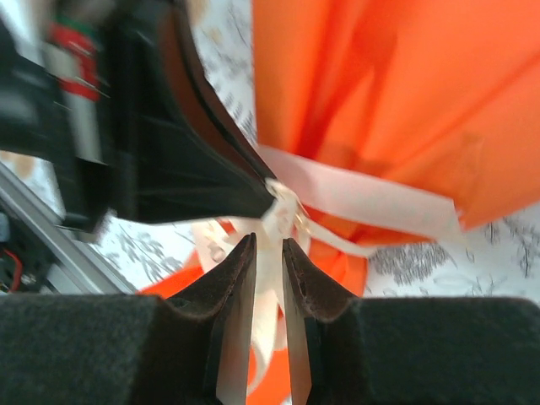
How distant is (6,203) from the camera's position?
40.4 cm

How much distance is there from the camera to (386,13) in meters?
0.192

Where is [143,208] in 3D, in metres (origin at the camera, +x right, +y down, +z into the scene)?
(-0.061, 0.004, 0.158)

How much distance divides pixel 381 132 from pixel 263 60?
0.260 feet

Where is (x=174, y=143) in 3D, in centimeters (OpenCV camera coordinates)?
(-3.9, -2.3, 13.4)

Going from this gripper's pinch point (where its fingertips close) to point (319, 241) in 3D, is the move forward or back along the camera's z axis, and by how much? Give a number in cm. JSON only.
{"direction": "forward", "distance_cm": 4.6}

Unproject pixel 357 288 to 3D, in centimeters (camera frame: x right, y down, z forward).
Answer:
(5.6, 5.7, 21.5)

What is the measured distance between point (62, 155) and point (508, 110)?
18.6 centimetres

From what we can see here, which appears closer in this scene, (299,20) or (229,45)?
(299,20)

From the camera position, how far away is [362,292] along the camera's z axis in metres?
0.221

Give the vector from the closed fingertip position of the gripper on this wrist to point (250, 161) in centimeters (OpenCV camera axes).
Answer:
(-0.9, -3.9, 1.6)

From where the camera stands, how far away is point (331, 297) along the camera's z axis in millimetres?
80

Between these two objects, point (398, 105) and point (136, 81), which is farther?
point (398, 105)

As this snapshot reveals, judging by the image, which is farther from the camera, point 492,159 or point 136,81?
point 492,159

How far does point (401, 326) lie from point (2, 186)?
51.2 centimetres

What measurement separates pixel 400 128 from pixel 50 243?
0.384m

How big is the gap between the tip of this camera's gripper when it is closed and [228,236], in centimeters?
5.1

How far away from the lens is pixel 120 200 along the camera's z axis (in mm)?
147

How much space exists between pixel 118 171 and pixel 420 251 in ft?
0.633

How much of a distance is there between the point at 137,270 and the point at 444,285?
0.266 m

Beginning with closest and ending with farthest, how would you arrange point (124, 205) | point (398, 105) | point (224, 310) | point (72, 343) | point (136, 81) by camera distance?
point (72, 343)
point (224, 310)
point (136, 81)
point (124, 205)
point (398, 105)

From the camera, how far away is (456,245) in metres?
0.217

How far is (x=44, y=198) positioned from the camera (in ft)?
1.239

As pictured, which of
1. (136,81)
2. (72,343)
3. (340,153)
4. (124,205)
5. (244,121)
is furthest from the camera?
(244,121)

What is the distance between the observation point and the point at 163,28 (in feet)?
0.331

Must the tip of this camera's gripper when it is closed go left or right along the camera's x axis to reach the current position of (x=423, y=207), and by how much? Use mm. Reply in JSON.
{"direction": "right", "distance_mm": 76}

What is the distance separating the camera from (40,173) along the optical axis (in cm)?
38.1
